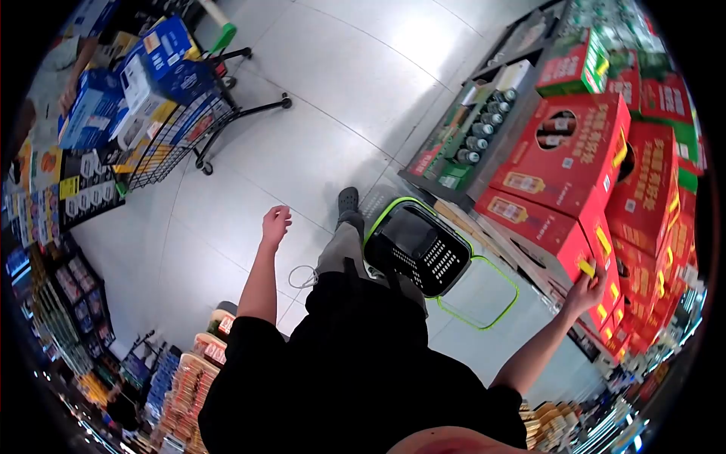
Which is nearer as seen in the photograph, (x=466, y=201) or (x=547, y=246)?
(x=547, y=246)

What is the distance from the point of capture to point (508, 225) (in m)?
0.43

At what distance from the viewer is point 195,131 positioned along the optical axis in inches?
29.61

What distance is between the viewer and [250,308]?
41.3cm

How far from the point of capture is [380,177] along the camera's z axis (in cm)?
139.7

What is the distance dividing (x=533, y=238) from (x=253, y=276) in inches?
23.02

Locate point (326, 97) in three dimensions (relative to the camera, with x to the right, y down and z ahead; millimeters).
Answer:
(-196, -790, 1253)

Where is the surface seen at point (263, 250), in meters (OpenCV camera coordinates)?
(-0.231, 0.058, 0.527)

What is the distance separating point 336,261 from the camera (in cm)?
72.3

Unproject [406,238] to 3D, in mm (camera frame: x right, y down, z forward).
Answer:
(306, 78, 1486)

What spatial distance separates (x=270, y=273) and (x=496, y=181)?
2.041 feet

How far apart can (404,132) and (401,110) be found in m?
0.15

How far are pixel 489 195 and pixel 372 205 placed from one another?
3.118ft

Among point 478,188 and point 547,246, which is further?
point 478,188

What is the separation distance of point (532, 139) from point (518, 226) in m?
0.28

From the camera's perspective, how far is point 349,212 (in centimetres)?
132.9

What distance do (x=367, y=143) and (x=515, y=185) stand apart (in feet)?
3.31

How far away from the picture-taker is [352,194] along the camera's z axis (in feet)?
4.55

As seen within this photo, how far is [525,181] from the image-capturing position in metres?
0.43

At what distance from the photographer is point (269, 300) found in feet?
1.51
